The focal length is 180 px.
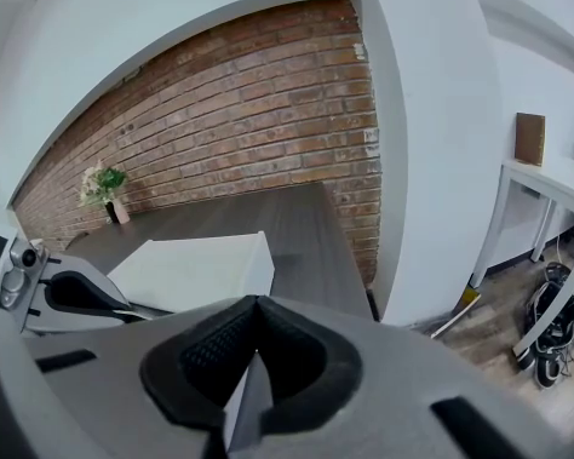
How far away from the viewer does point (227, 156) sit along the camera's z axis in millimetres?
673

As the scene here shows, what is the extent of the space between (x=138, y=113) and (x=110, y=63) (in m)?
0.264

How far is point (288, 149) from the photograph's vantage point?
65.2 centimetres

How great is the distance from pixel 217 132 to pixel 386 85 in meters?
0.628

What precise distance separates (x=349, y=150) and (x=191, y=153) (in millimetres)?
648

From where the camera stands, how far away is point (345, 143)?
63.0 centimetres

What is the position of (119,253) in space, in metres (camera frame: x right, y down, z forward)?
(-0.530, 0.097, 0.442)

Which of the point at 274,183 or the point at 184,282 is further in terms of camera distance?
the point at 274,183

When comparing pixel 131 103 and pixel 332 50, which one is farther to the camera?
pixel 131 103

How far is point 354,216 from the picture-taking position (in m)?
0.780

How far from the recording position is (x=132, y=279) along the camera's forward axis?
0.213 m

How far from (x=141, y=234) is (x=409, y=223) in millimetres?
946

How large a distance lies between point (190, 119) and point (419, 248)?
39.96 inches

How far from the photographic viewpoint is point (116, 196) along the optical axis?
0.657 metres

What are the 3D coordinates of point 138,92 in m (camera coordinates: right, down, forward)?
(-0.656, -0.612, 0.513)

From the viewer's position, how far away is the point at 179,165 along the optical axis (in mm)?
696

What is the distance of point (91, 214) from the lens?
0.898 m

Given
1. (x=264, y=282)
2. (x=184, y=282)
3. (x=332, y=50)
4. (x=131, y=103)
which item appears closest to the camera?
(x=184, y=282)

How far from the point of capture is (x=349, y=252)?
0.333 m

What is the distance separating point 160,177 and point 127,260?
0.664 metres

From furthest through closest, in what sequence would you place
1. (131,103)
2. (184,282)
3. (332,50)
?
(131,103), (332,50), (184,282)

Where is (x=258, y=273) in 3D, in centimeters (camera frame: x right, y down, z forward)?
(-3.6, 5.7, 23.4)

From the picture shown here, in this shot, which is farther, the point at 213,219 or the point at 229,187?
the point at 229,187
